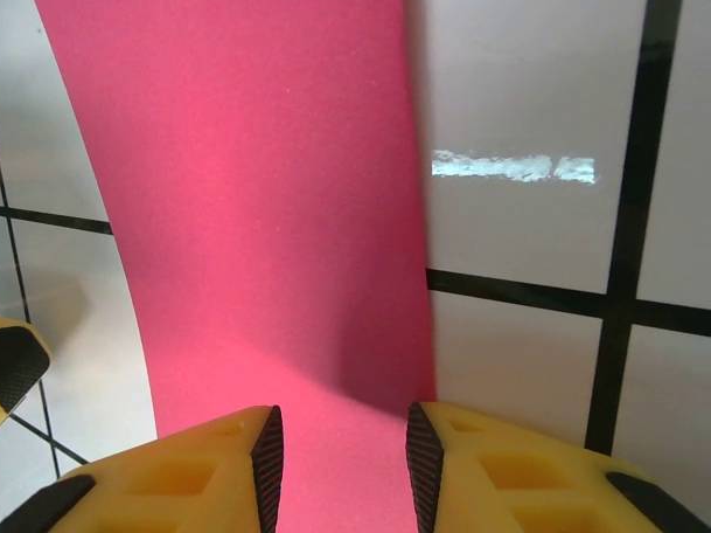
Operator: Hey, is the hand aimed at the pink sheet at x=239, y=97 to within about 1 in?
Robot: No
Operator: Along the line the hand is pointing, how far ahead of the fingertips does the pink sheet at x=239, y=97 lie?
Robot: 37 mm from the fingertips.
